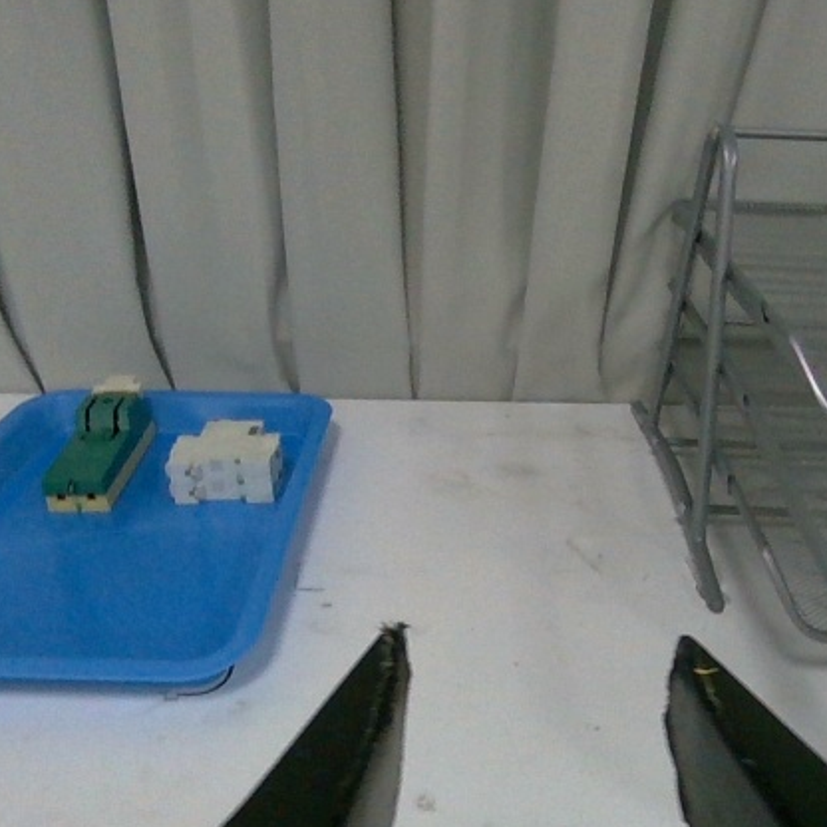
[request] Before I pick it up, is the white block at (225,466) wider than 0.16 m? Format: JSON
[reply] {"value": false}
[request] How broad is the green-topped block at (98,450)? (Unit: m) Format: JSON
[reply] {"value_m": 0.055}
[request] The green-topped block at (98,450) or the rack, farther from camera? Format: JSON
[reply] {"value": "green-topped block"}
